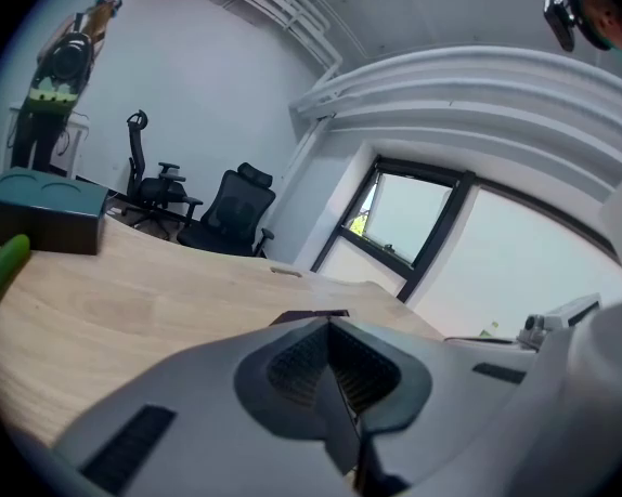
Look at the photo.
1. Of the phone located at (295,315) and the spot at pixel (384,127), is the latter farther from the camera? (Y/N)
Y.
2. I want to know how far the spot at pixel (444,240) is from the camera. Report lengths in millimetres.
Around 901 millimetres.
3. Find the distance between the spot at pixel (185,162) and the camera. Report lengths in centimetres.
Around 148.0 centimetres.
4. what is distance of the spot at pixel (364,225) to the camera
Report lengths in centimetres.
Around 174.8 centimetres.
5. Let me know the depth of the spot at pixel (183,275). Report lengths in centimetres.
Around 26.3 centimetres.
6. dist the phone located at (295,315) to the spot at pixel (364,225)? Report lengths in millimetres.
Around 1709 millimetres.
